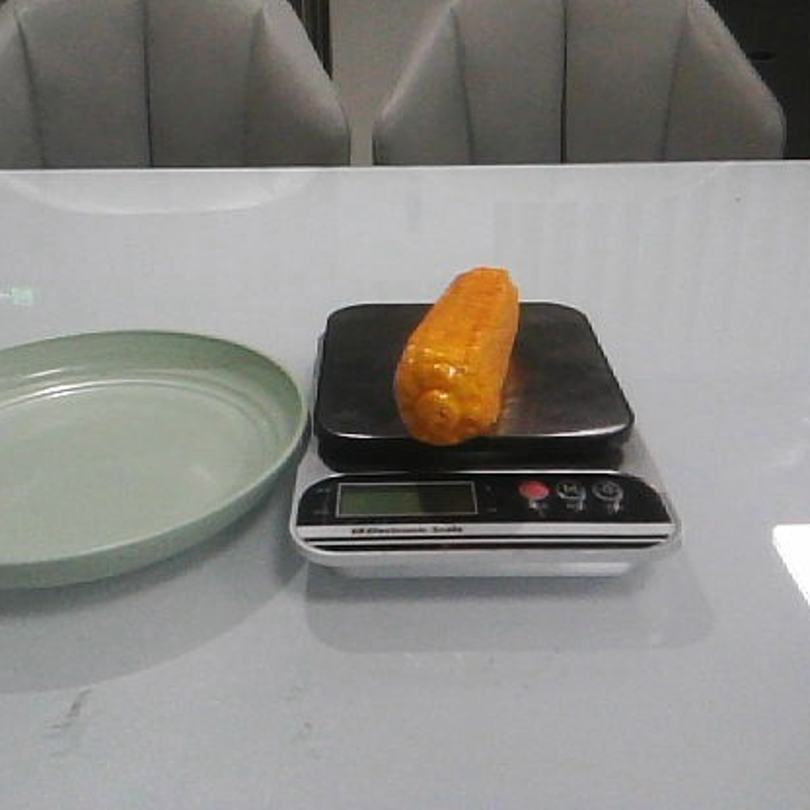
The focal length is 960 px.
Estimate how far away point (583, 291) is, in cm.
65.0
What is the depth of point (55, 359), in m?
0.498
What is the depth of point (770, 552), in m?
0.386
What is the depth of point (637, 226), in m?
0.781
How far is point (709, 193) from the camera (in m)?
0.871
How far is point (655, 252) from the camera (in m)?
0.723
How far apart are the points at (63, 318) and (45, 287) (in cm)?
6.0
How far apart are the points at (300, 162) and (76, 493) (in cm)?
77.3
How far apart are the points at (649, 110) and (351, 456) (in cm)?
91.4
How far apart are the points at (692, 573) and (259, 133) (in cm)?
91.0
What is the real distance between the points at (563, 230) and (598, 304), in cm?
16.3
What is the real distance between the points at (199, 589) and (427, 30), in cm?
97.5
